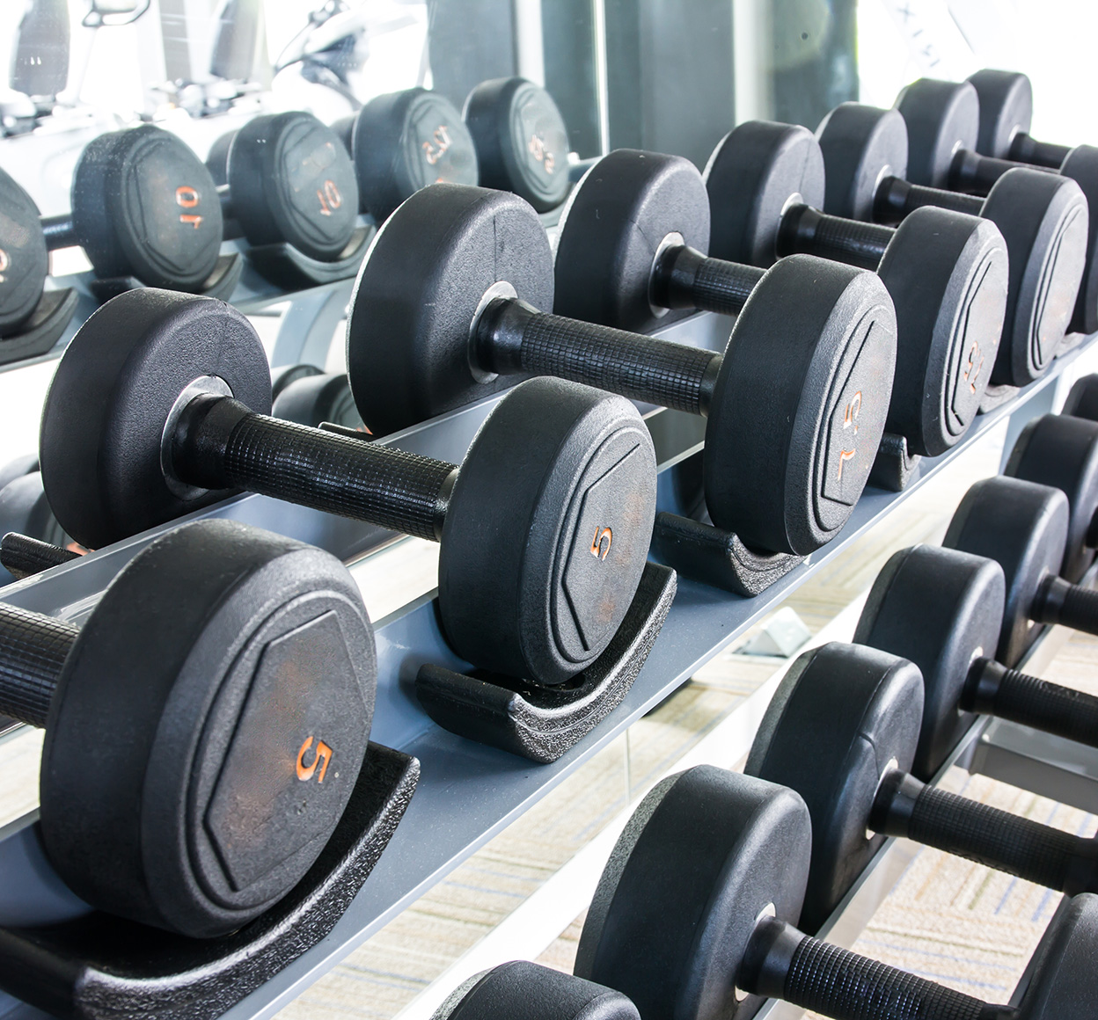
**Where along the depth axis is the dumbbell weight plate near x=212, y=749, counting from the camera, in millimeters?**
521 millimeters

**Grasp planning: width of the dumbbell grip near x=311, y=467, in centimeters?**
3.1 centimeters

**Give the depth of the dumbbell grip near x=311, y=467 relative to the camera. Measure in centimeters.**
71.2 centimeters

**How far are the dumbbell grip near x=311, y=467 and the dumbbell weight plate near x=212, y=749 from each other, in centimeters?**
21.0 centimeters

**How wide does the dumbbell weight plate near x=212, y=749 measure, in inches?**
4.8 inches

